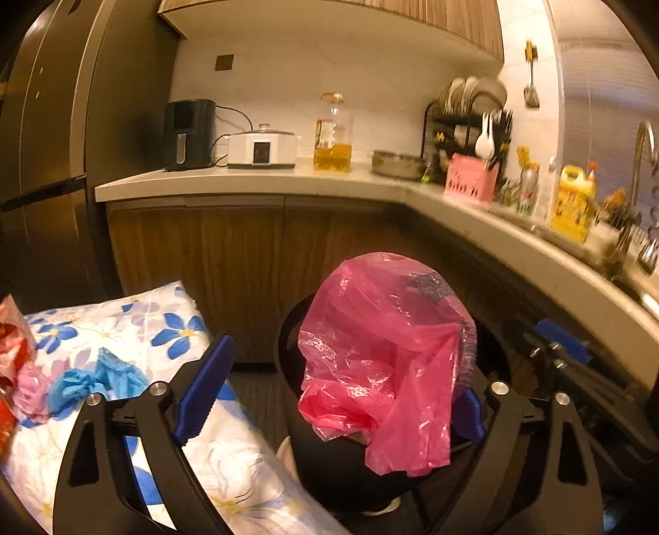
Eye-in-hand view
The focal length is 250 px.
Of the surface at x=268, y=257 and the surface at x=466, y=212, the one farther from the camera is the surface at x=268, y=257.
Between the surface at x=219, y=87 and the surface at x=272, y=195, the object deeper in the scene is the surface at x=219, y=87.
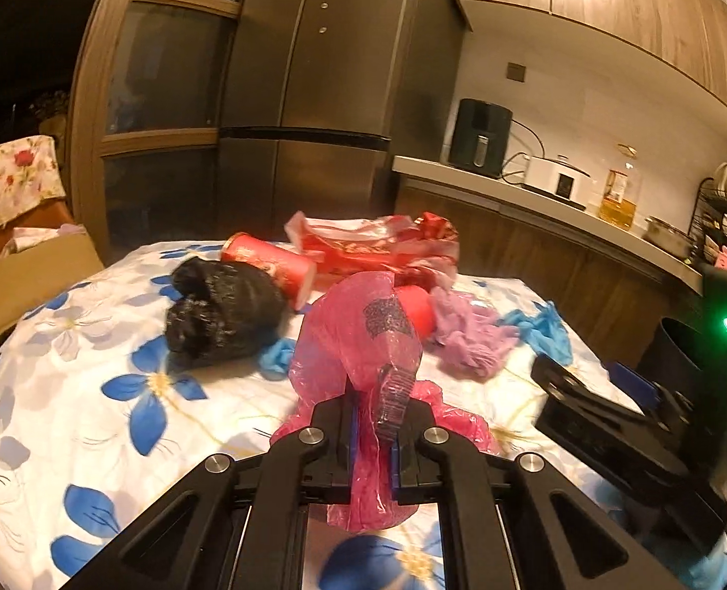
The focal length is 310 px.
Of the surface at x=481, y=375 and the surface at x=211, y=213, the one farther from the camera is the surface at x=211, y=213.
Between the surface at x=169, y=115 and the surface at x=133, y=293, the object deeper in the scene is the surface at x=169, y=115.
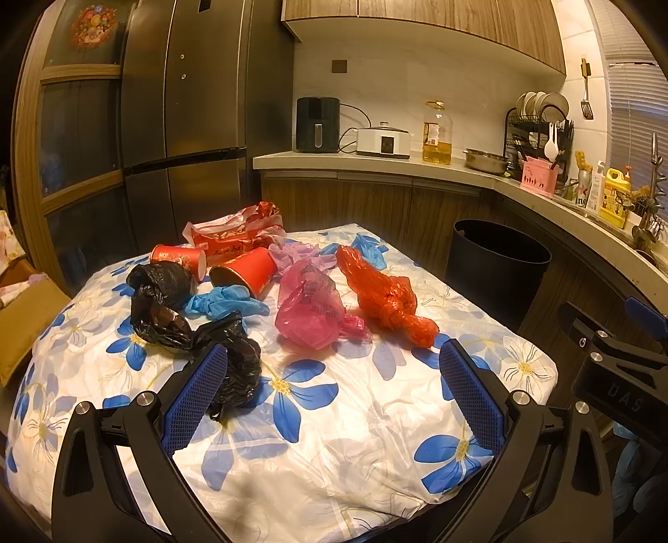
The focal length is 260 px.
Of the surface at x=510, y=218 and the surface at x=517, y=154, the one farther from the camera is the surface at x=517, y=154.
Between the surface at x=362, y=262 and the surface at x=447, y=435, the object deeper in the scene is the surface at x=362, y=262.
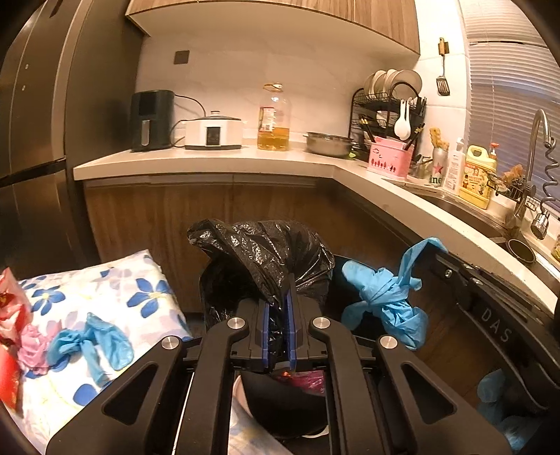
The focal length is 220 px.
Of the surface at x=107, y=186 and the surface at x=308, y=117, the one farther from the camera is the surface at x=308, y=117.
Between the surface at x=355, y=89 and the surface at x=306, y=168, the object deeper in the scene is the surface at x=355, y=89.
